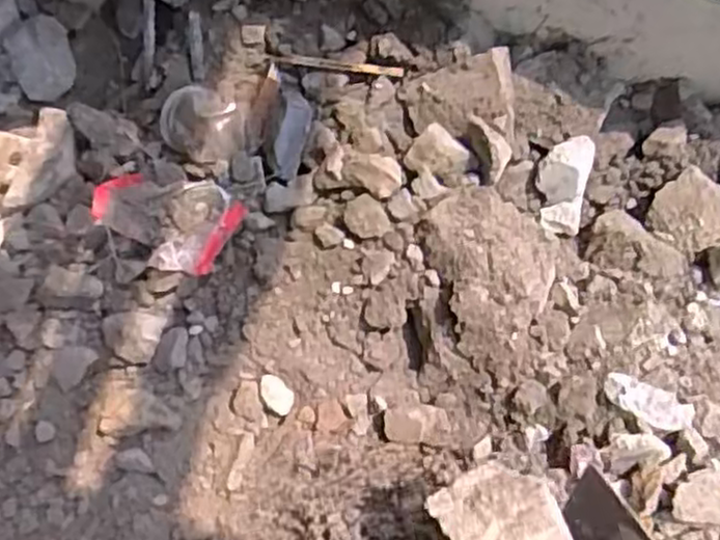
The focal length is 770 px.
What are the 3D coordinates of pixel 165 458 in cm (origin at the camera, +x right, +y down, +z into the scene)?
(-18.8, 18.2, 74.0)

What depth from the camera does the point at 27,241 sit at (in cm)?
77.8

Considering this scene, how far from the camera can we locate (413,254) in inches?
28.91

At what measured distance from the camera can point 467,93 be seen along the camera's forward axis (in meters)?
0.792

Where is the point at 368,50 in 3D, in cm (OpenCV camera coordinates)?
(1.0, -23.8, 83.2)

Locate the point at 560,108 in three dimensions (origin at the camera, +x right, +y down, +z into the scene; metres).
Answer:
(0.216, -0.174, 0.825)

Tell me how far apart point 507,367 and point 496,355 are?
1.5 centimetres

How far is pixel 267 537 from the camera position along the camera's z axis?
0.657m

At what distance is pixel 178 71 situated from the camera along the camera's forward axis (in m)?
0.823

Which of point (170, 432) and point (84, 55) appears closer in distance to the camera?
point (170, 432)

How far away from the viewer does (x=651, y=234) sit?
2.540 feet

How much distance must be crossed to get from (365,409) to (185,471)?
0.598ft

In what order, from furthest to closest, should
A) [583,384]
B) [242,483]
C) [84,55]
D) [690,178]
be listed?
[84,55], [690,178], [242,483], [583,384]

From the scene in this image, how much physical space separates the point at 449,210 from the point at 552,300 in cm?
12.7

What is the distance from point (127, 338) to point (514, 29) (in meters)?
0.516

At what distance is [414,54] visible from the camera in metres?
0.829

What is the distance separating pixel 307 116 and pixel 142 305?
0.829 ft

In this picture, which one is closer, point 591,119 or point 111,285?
point 111,285

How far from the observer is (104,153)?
0.811m

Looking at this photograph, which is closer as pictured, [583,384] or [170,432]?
[583,384]

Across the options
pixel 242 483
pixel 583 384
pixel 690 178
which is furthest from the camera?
pixel 690 178

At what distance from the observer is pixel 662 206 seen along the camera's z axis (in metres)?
0.788

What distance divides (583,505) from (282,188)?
41.5cm
